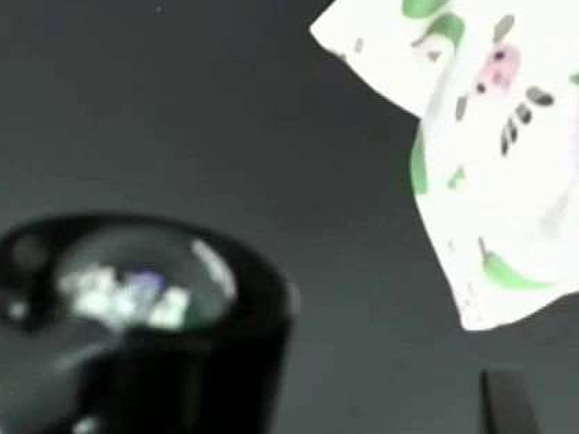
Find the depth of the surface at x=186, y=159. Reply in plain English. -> The surface at x=186, y=159 lies at roughly 326 millimetres from the camera.
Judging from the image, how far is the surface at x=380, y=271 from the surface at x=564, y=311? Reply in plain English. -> A straight line from the surface at x=380, y=271 to the surface at x=564, y=311 would be 61 millimetres long.
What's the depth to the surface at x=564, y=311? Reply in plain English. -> The distance between the lens and the surface at x=564, y=311 is 320 millimetres.
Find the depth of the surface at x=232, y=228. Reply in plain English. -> The depth of the surface at x=232, y=228 is 335 millimetres.
